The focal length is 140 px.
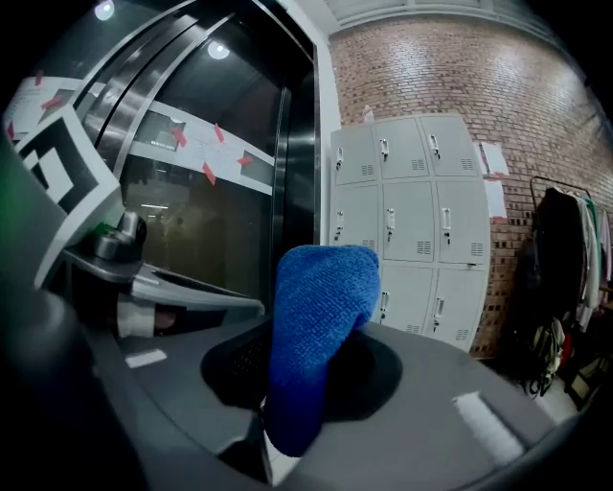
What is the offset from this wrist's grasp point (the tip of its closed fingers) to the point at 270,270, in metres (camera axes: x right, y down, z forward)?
(-0.204, 0.106, 0.711)

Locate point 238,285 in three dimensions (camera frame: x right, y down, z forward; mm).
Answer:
(-335, 203, 650)

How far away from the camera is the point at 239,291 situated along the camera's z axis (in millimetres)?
658

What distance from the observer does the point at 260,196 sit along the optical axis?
2.444 ft

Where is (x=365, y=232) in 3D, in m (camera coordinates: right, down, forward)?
(0.331, -0.062, 0.787)

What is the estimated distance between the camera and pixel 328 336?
0.06m

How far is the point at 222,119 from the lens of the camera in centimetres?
50.9

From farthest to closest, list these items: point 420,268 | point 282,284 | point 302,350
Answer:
1. point 420,268
2. point 282,284
3. point 302,350

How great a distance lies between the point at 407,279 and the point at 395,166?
2.073 ft

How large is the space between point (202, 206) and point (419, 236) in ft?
3.31

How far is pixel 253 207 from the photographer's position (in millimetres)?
714

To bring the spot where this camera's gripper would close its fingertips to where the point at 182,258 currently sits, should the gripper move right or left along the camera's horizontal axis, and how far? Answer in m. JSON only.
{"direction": "left", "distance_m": 0.461}

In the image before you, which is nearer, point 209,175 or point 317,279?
point 317,279

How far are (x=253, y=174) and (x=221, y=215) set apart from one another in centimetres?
28.6

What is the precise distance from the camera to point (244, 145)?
634 mm

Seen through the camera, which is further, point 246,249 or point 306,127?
point 306,127

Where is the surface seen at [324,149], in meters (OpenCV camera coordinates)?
(0.119, -0.653, 0.896)

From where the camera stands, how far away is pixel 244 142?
631 millimetres

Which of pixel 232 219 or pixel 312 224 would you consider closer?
pixel 232 219

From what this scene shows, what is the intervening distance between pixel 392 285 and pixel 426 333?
1.104ft

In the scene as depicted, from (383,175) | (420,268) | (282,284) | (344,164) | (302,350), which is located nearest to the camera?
(302,350)

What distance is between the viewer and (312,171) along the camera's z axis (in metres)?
0.79

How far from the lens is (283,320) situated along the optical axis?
2.85 inches

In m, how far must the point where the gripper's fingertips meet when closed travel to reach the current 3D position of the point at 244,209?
0.68

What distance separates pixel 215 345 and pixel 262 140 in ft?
3.15

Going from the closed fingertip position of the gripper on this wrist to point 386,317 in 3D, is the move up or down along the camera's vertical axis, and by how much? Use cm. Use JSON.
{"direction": "down", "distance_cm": 35.8}

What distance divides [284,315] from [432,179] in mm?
934
